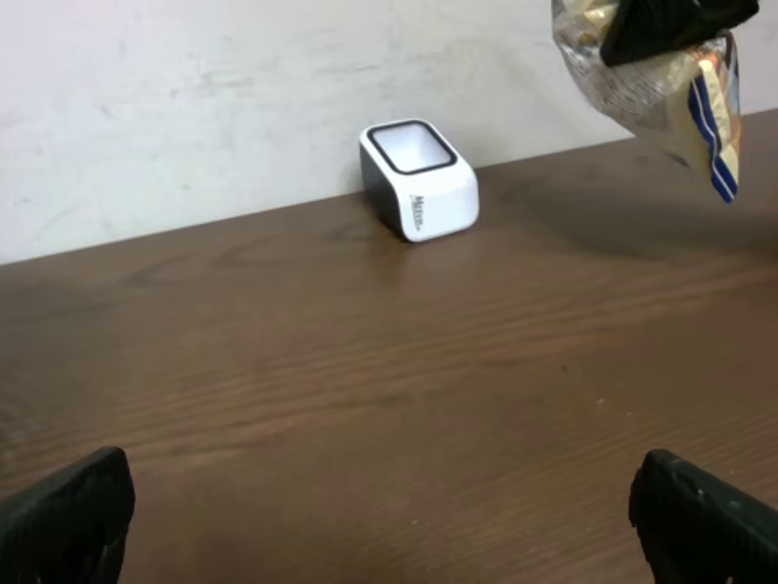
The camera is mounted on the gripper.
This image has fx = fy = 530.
Moving straight along its axis, the tool tip reaches the level of the packet at pixel x=668, y=94 after 278 millimeters.
The alignment correction needed for the packet at pixel x=668, y=94 in the gripper's own frame is 182 millimeters right and 40 millimeters up.
